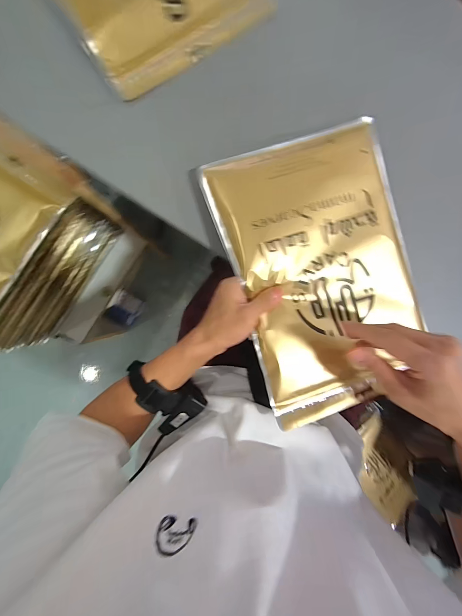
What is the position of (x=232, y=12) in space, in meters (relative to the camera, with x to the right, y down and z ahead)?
(0.002, -0.387, 0.352)

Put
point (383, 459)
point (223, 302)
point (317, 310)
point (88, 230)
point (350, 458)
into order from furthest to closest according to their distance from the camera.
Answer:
point (383, 459)
point (88, 230)
point (350, 458)
point (317, 310)
point (223, 302)

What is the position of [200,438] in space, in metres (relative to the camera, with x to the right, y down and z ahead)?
(-0.036, 0.153, 0.315)

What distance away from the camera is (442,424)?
253mm

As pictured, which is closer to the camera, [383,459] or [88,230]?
[88,230]

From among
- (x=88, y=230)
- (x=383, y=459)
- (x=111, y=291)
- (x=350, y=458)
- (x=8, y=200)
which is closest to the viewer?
(x=350, y=458)

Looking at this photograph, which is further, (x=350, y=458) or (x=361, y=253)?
(x=350, y=458)

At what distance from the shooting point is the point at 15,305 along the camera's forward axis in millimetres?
534

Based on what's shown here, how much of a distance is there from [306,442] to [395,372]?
16.5 centimetres

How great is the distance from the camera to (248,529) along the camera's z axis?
0.687 feet

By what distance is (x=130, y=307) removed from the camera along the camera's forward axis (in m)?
1.03

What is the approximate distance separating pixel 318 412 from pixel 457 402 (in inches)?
6.19

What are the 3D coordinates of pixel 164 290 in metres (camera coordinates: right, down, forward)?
(-0.256, -0.069, 1.035)

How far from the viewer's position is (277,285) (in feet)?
1.14

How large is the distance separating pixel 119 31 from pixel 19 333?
0.57 metres

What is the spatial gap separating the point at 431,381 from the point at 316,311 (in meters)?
0.15

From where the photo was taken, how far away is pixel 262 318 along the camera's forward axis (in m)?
0.34

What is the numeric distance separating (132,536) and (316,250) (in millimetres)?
340

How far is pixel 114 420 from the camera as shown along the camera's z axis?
1.082 feet

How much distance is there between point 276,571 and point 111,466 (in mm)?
158

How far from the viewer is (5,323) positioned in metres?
0.54

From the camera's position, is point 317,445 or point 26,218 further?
point 26,218

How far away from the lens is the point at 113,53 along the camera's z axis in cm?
34.5
